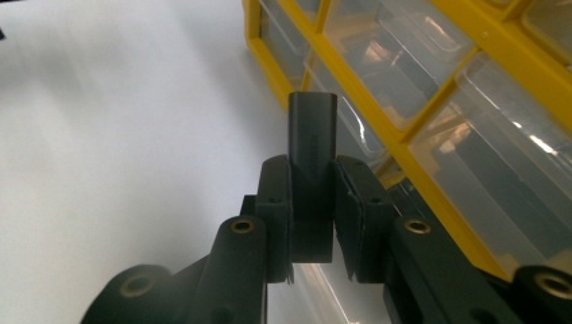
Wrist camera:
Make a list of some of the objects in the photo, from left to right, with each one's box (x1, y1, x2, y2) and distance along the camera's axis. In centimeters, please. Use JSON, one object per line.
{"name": "yellow drawer organizer", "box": [243, 0, 572, 279], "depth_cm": 15.3}
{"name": "clear plastic drawer", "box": [260, 0, 309, 89], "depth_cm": 31.7}
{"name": "clear plastic drawer", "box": [306, 55, 386, 169], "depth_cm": 23.7}
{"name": "clear plastic drawer", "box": [326, 0, 472, 128], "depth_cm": 18.4}
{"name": "clear plastic drawer", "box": [410, 54, 572, 274], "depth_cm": 15.3}

